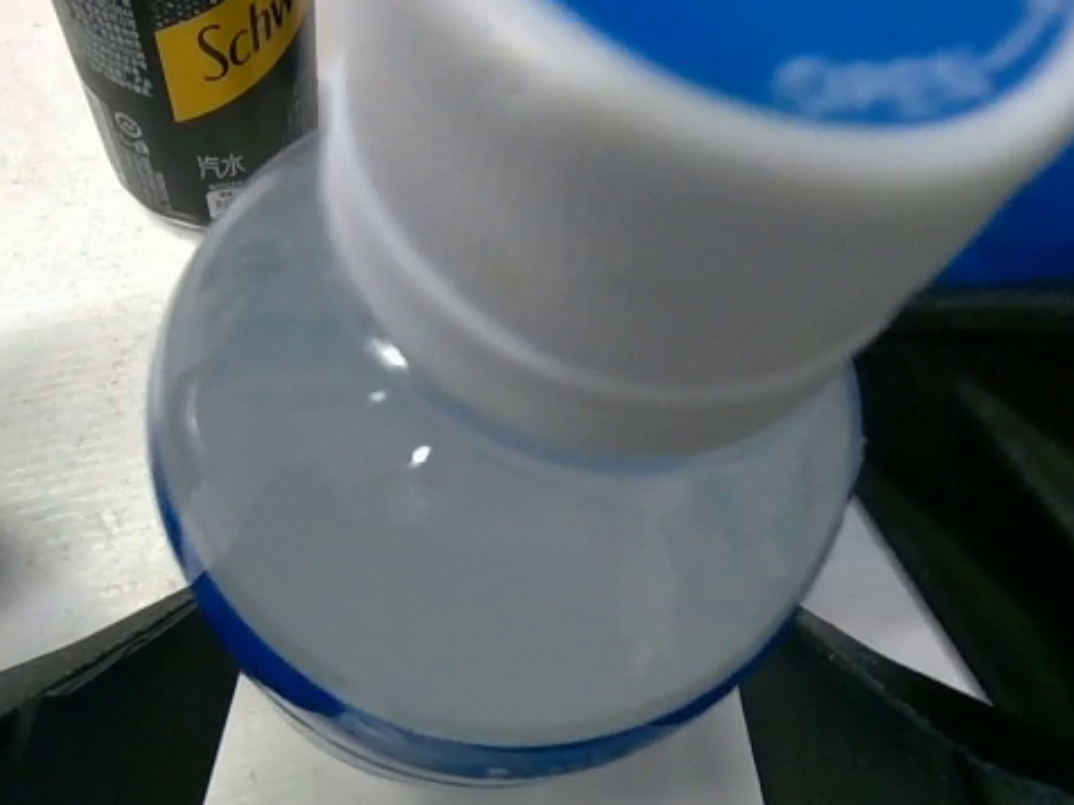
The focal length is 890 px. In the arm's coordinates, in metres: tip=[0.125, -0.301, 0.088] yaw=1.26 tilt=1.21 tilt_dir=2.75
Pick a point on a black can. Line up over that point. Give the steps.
Black can: at (199, 66)
Going straight down, the gripper lands at: (431, 664)
Gap right in the picture ≈ -0.063 m
Gap up in the picture ≈ 0.115 m
Picture right, in the arm's axes = (cos(yaw), sin(yaw)) = (cos(1.26), sin(1.26)) = (0.306, 0.952)
Picture up, in the arm's axes = (-sin(yaw), cos(yaw)) = (-0.952, 0.306)
Move = gap right × picture right + gap up × picture up = -0.063 × (0.306, 0.952) + 0.115 × (-0.952, 0.306) = (-0.129, -0.025) m
Goal = tip + move = (0.125, -0.301) + (-0.129, -0.025) = (-0.004, -0.326) m
Length of the move = √((-0.129)² + (-0.025)²) = 0.131 m
Already lined up (within 0.02 m)? 0.131 ≥ 0.02, so no
